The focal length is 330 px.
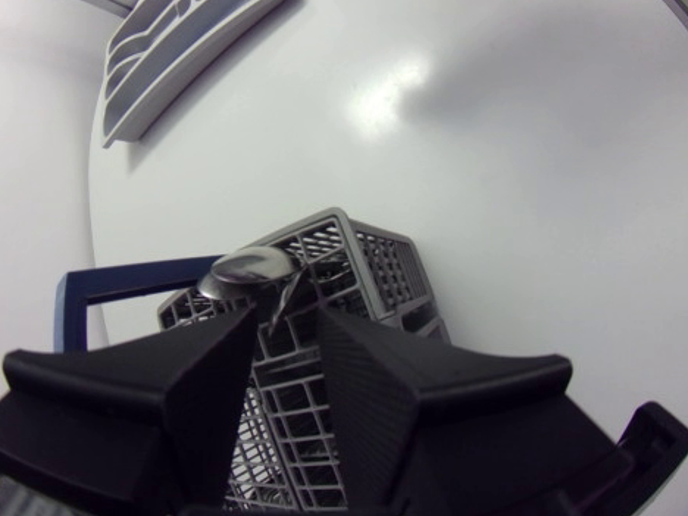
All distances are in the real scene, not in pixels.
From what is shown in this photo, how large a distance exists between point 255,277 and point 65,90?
870mm

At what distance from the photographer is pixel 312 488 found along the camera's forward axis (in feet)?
0.44

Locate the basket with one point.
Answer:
[378,268]

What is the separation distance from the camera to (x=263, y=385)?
0.15 meters

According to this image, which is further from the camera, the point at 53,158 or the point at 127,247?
the point at 53,158

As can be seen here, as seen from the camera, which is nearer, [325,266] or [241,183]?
[325,266]

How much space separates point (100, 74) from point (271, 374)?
0.99 metres

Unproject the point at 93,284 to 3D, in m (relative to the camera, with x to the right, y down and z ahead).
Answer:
(-0.087, 0.011, 0.093)

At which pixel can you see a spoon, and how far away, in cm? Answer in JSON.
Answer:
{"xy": [250, 271], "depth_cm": 12.7}

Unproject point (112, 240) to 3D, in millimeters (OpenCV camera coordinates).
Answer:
(-377, -23, 451)

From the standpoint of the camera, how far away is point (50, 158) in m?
0.47

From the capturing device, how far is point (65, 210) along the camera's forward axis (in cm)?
47.4

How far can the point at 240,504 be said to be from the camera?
0.16 metres

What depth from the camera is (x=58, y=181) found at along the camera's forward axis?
0.47m

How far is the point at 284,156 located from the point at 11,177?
0.56m

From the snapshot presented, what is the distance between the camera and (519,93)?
8.02 inches

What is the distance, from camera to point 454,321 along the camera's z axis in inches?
9.01

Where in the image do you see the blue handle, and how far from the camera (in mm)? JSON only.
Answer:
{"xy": [118, 285], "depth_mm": 103}

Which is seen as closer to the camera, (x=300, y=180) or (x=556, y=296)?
(x=556, y=296)

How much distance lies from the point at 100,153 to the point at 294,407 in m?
0.63
